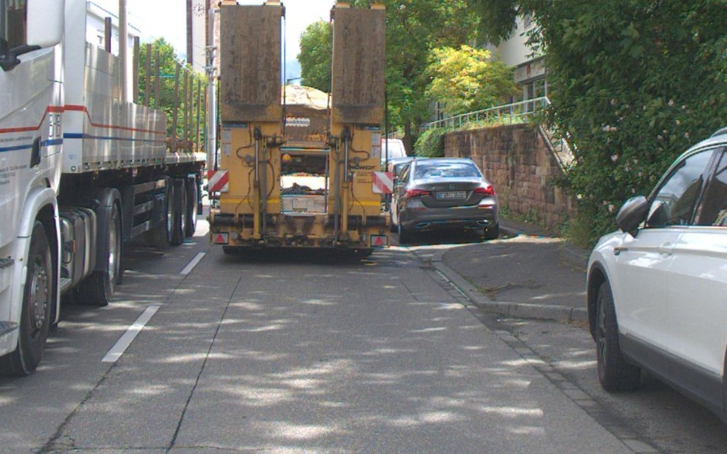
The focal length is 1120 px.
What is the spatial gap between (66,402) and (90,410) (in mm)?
299

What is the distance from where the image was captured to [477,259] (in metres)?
15.9

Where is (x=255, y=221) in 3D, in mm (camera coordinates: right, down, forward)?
(-1450, -69, 15049)

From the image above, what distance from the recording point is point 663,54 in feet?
42.8

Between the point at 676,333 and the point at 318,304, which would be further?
the point at 318,304

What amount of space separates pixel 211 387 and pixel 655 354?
2.87m

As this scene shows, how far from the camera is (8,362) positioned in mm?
7783

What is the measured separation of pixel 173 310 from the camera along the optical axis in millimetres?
11044

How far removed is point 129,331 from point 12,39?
11.1ft

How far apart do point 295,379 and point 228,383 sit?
476mm

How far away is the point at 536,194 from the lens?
21.8 m

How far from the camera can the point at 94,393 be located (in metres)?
7.25

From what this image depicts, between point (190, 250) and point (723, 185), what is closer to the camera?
point (723, 185)

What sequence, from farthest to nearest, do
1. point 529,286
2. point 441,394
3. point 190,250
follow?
1. point 190,250
2. point 529,286
3. point 441,394

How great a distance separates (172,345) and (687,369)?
4.52 meters

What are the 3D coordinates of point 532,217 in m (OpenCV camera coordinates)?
(3.28, -0.18, 21.89)

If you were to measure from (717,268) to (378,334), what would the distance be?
15.4ft

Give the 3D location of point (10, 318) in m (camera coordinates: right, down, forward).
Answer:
(-2.34, 0.57, 7.38)

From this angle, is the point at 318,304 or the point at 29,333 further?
the point at 318,304

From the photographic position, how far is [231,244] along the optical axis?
603 inches

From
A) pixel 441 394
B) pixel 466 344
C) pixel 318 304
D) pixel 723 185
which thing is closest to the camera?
pixel 723 185

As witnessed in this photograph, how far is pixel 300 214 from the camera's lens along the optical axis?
610 inches

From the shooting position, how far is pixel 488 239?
2014 cm
